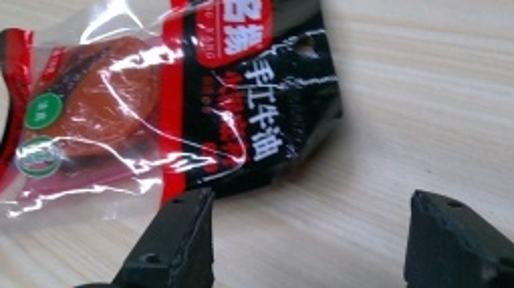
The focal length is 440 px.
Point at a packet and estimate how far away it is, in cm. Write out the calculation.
Location: (174, 93)
Edge pixels: (4, 130), (332, 63)
Apparent span = √((332 - 4)² + (130 - 63)²) = 335 px
Real span ≈ 13.3 cm
Distance = focal length · real span / apparent span = 440 · 13.3 / 335 = 17.5 cm
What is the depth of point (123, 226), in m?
0.165
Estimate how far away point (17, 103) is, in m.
0.180
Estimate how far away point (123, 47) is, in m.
0.182
